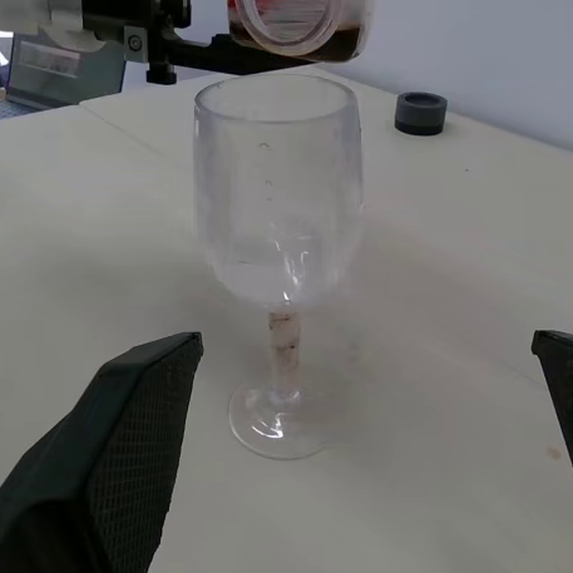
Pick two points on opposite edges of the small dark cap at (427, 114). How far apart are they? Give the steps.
Actual size ≈ 6.2 cm
Edges: (397, 111), (445, 117)
Size in pixels = √((445 - 397)² + (117 - 111)²) = 48 px
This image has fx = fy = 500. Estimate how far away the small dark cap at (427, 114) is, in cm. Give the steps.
Distance from the camera = focal length × actual size / size in pixels = 500 × 6.2 / 48 = 64.6 cm
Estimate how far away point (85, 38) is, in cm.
23.0
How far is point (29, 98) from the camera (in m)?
1.075
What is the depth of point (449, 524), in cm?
23.6
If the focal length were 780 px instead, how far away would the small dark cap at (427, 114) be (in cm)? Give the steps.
Distance from the camera = focal length × actual size / size in pixels = 780 × 6.2 / 48 = 100.8 cm
